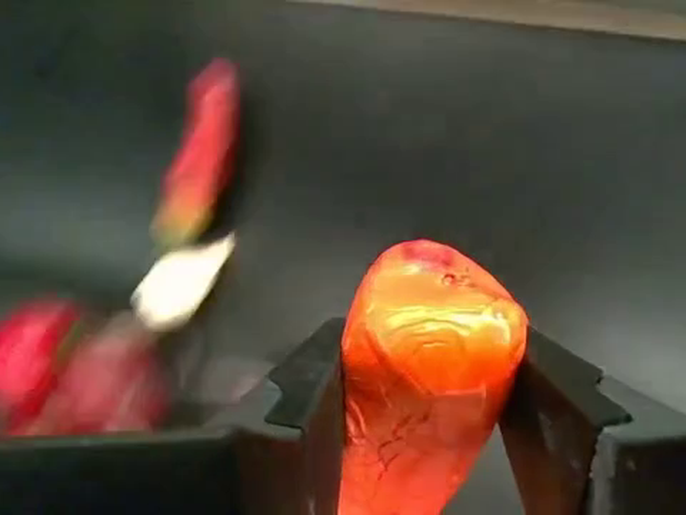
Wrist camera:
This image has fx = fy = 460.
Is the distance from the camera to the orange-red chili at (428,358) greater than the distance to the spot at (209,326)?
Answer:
No
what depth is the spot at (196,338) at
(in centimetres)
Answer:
That's 38.2 cm.
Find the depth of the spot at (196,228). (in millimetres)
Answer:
Maybe 363 mm.
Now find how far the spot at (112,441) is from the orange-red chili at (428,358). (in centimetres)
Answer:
approx 5.4 cm
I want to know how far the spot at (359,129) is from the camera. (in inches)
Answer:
Close to 13.9 in.
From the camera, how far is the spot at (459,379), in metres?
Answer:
About 0.080 m from the camera.
